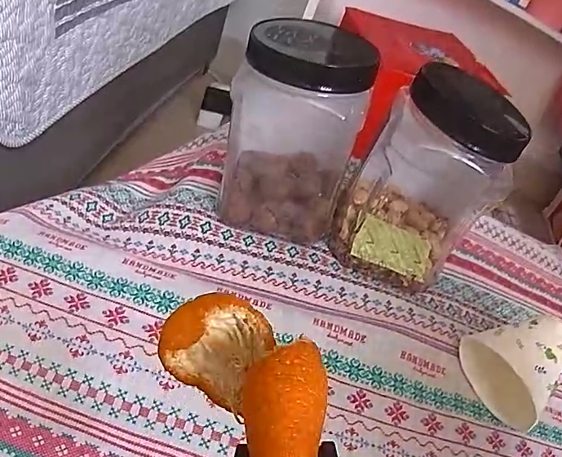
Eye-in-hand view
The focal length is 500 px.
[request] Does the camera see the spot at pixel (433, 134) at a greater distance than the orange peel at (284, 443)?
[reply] yes
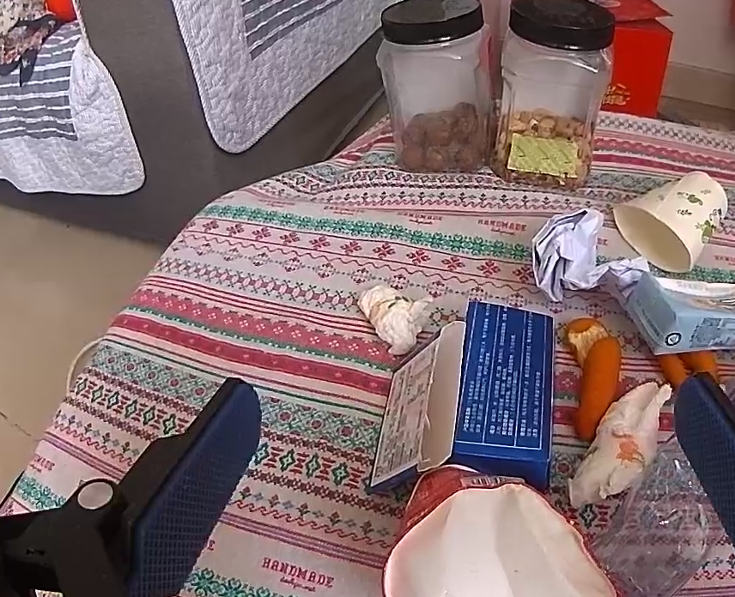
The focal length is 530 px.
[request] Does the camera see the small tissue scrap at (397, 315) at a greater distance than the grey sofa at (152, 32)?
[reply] no
